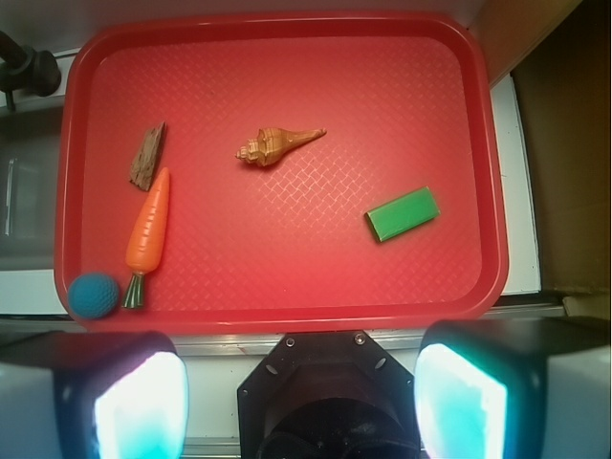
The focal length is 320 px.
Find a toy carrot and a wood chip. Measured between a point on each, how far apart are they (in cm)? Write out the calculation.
Toy carrot: pixel (148, 230), depth ≈ 30.0 cm
Wood chip: pixel (148, 156), depth ≈ 31.6 cm
Offset in the image plane ≈ 7.6 cm
Depth offset = 31.6 − 30.0 = 1.6 cm
Distance = √(offset in the image plane² + depth offset²) = √(7.6² + 1.6²) = 7.8 cm
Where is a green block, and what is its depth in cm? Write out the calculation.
Position in the image: (404, 214)
Edge pixels: (370, 229), (434, 200)
Size in the image = √((434 − 370)² + (229 − 200)²) = 70 px
Real size ≈ 7.1 cm
Depth = focal length × real size / size in the image = 320 × 7.1 / 70 = 32.5 cm
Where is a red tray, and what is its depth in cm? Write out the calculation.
Position in the image: (288, 316)
Edge pixels: (59, 179), (499, 168)
Size in the image = √((499 − 59)² + (179 − 168)²) = 440 px
Real size ≈ 44.6 cm
Depth = focal length × real size / size in the image = 320 × 44.6 / 440 = 32.4 cm
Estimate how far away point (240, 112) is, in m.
0.328
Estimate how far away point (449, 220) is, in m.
0.318
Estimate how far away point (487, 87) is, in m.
0.317
